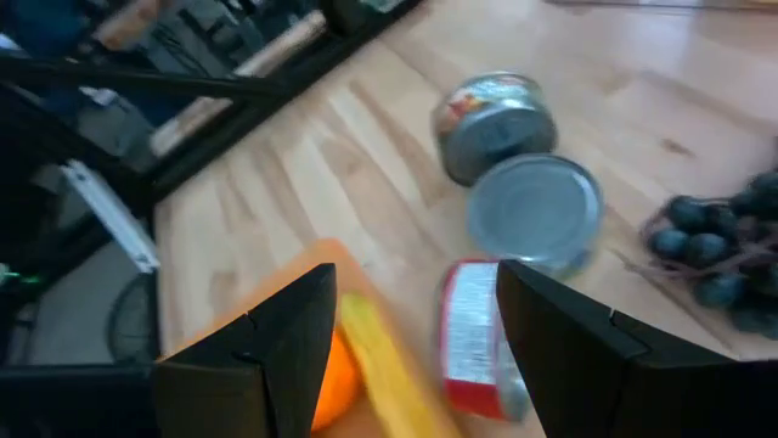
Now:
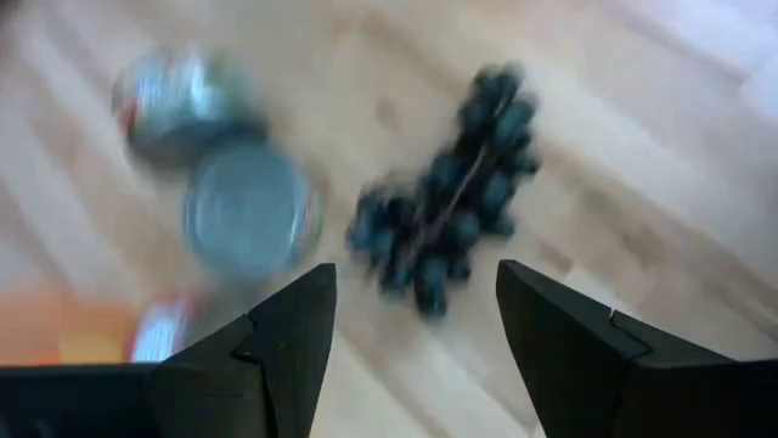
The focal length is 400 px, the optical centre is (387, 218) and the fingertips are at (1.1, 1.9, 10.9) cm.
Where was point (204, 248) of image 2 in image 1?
[484, 245]
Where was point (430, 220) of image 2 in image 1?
[759, 237]
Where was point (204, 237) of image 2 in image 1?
[484, 236]
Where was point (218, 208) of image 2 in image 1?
[499, 212]
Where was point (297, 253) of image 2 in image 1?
[582, 258]
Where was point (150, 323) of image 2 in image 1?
[457, 276]
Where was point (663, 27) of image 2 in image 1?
out of view
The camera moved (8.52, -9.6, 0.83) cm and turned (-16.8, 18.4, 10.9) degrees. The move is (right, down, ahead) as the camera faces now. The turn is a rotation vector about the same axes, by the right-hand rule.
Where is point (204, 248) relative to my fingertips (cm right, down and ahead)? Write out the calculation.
Same point in image 1: (484, 245)
Lens distortion: small
Without the rotation = (484, 245) rotated by (16.8, -18.4, -10.9) degrees = (346, 120)
Disparity in x = 346 - 204 = 142 px
Pixels from centre = 346 - 387 = -41 px
Depth = (focal length * move right - pixels from centre * move ahead) / disparity = (400 * 8.52 - (-41) * 0.83) / 142 = (3408 - (-34.03)) / 142 = 3442.03 / 142 = 24.2 cm
Right of the camera = (x - centre x) * depth / focal length = (204 - 387) * 24.2 / 400 = -11.1 cm
Down from the camera = (y - centre y) * depth / focal length = (248 - 218) * 24.2 / 400 = 1.8 cm
Offset = (right, down, depth) - fingertips = (-11.1, 1.8, 24.2) - (1.1, 1.9, 10.9) = (-12.2, -0.1, 13.3) cm
Between the fingers? no
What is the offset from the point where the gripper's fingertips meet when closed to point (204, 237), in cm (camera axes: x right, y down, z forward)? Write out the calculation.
Same point in image 1: (484, 236)
Lens distortion: small
Without the rotation = (484, 236) rotated by (16.8, -18.4, -10.9) degrees = (345, 111)
Disparity in x = 345 - 204 = 141 px
Pixels from centre = 345 - 387 = -42 px
Depth = (focal length * move right - pixels from centre * move ahead) / disparity = (400 * 8.52 - (-42) * 0.83) / 141 = (3408 - (-34.86)) / 141 = 3442.86 / 141 = 24.4 cm
Right of the camera = (x - centre x) * depth / focal length = (204 - 387) * 24.4 / 400 = -11.2 cm
Down from the camera = (y - centre y) * depth / focal length = (237 - 218) * 24.4 / 400 = 1.2 cm
Offset = (right, down, depth) - fingertips = (-11.2, 1.2, 24.4) - (1.1, 1.9, 10.9) = (-12.3, -0.7, 13.5) cm
Between the fingers? no
